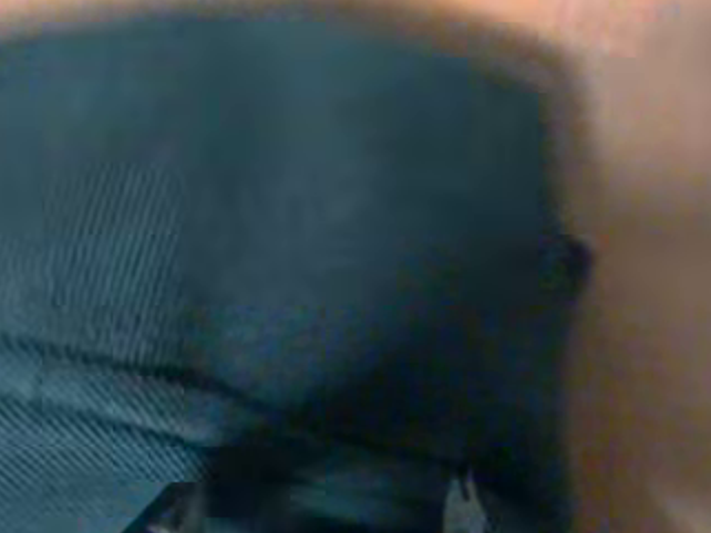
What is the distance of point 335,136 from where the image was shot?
0.415ft

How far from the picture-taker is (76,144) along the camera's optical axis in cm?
13.5

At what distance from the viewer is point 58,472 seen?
0.126m

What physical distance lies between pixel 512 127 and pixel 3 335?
3.89 inches

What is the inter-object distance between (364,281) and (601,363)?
0.136 feet

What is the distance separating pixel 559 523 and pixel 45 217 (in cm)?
10.6

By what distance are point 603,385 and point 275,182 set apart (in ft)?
0.214

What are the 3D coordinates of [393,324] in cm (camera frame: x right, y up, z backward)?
(0.6, -1.0, -12.2)

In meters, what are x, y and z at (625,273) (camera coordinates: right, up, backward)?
(0.044, -0.001, -0.120)

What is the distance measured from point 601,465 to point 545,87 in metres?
0.064

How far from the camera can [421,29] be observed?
5.06 inches

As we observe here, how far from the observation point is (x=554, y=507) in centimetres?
11.7

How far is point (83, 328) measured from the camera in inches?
5.06

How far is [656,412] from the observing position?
118 millimetres

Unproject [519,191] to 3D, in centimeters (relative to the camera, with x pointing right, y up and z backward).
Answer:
(2.7, 1.2, -12.1)

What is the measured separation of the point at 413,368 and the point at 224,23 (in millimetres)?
72

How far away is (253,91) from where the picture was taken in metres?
0.130

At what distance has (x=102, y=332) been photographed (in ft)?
0.420
